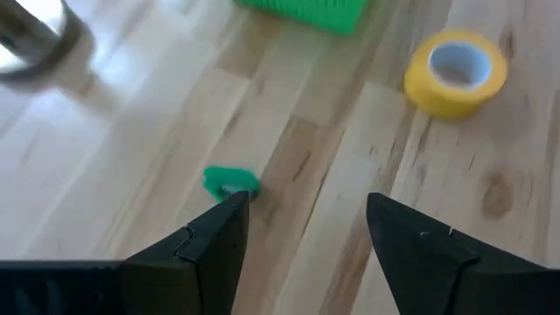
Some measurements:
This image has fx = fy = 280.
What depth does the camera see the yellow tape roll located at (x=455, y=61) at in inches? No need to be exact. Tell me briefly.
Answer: Depth: 9 inches.
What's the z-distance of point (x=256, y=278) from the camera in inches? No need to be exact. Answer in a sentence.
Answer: I'd estimate 7 inches.
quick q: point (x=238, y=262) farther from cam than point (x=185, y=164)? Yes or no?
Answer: no
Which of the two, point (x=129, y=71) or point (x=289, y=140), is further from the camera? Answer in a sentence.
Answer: I think point (x=129, y=71).
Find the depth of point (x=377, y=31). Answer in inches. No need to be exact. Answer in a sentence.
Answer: It's roughly 10 inches from the lens.
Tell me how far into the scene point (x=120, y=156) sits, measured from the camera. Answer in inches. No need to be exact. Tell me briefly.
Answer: 9 inches, roughly.
